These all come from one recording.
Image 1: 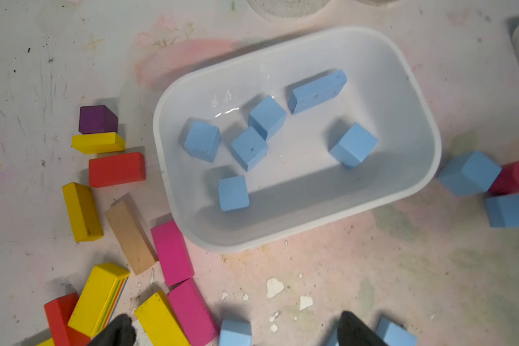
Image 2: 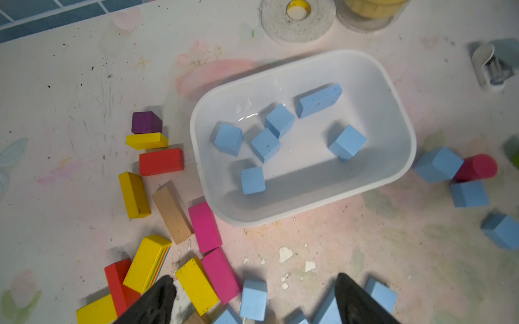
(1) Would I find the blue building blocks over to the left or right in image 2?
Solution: right
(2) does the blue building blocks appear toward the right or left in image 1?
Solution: right
